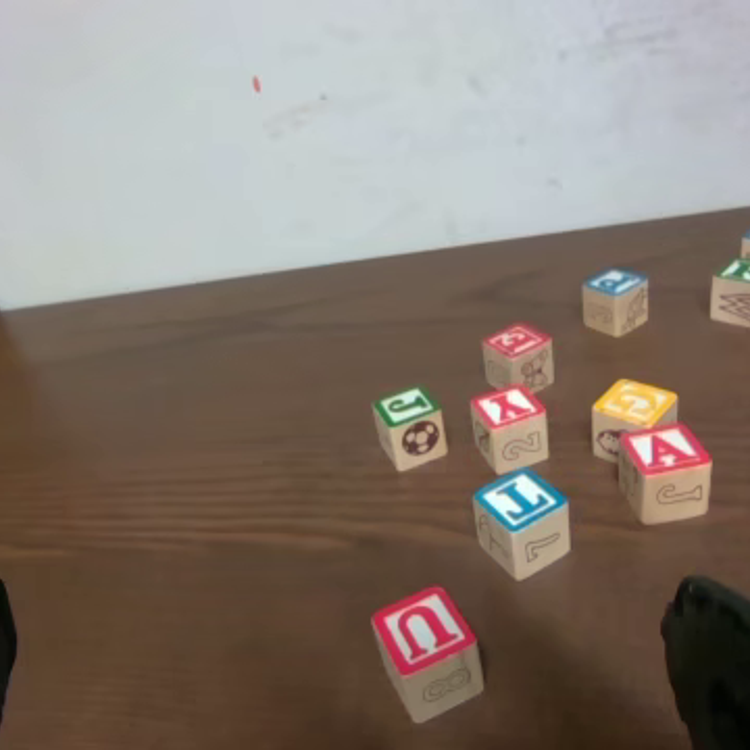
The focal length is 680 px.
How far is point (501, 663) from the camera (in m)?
0.26
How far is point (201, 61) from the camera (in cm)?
55.8
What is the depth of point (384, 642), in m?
0.25
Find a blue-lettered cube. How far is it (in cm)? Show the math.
Pixel: (617, 288)
Edges: (614, 269), (614, 334)
Size in pixels = 334 − 269 = 65 px
Actual size ≈ 4.2 cm
Distance = focal length × actual size ÷ size in pixels = 680 × 4.2 ÷ 65 = 43.9 cm
